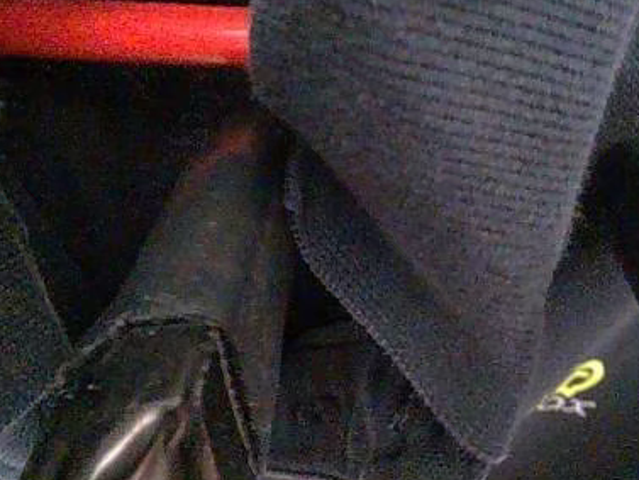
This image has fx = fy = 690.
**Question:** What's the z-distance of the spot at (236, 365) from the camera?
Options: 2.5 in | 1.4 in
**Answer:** 2.5 in

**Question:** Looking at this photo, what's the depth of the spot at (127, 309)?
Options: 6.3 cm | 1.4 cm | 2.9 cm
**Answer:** 6.3 cm

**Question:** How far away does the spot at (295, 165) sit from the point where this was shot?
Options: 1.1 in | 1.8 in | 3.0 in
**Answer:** 3.0 in

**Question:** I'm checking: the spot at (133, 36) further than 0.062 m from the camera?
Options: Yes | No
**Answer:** Yes

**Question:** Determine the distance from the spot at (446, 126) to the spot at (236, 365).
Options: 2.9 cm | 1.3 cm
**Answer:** 2.9 cm

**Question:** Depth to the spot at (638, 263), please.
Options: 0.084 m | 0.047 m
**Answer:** 0.084 m

